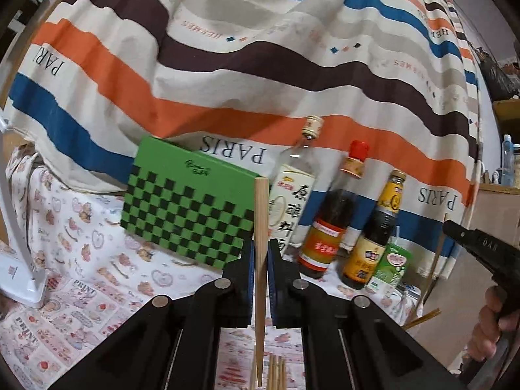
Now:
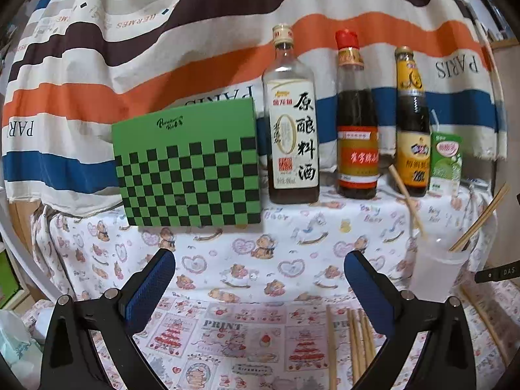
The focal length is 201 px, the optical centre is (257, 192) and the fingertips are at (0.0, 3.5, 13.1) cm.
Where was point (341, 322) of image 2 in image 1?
[264, 362]
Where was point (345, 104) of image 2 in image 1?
[331, 200]
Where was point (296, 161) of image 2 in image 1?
[274, 234]
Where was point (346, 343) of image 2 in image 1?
[265, 378]
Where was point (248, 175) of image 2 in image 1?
[238, 237]
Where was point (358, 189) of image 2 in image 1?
[310, 269]
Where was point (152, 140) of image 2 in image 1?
[175, 173]
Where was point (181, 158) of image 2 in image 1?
[193, 201]
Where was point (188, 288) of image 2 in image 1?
[146, 294]
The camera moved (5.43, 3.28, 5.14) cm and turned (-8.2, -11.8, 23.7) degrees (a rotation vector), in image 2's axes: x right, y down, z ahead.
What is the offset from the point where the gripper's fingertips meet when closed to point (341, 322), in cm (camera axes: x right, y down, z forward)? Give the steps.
In image 1: (264, 362)
Lens distortion: too large to triangulate
Depth by eye ≈ 21.4 cm
Right of the camera ≈ 11.4 cm
Down from the camera ≈ 17.7 cm
Offset = (right, down, depth) - fingertips = (11.4, 17.7, 21.4) - (0.0, 3.5, 13.1) = (11.4, 14.2, 8.3) cm
Between the fingers? no
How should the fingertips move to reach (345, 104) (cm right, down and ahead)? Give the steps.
In image 1: (331, 200)
Lens distortion: too large to triangulate
Depth by eye ≈ 24.1 cm
Right of the camera ≈ 12.1 cm
Down from the camera ≈ -12.2 cm
Offset = (right, down, depth) - fingertips = (12.1, -12.2, 24.1) - (0.0, 3.5, 13.1) = (12.1, -15.7, 11.0) cm
Between the fingers? no
